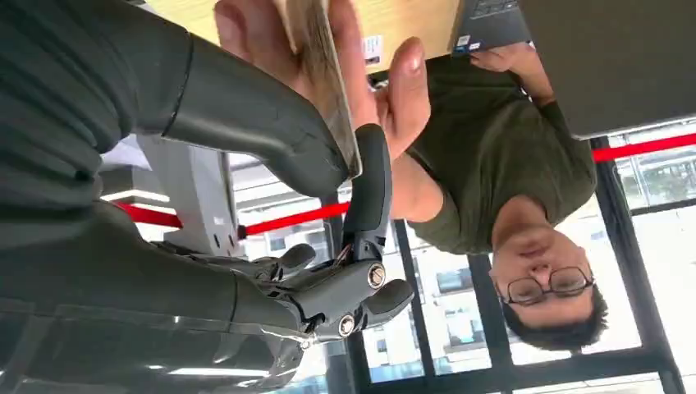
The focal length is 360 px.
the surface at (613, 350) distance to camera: 2.626 m
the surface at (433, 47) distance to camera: 0.568 m
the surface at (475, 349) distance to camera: 2.959 m
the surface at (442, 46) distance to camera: 0.573 m
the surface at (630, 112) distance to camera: 0.267 m
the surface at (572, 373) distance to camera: 2.672 m
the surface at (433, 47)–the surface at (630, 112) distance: 0.359 m
